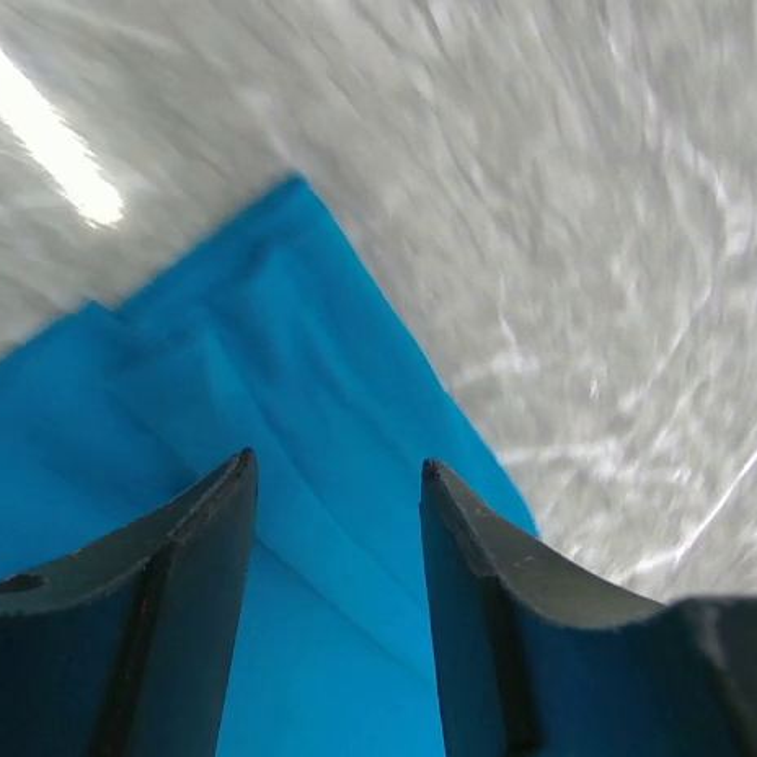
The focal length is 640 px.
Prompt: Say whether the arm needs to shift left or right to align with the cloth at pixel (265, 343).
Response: From what I can see, left.

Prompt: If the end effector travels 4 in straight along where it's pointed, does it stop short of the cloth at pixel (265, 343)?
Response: no

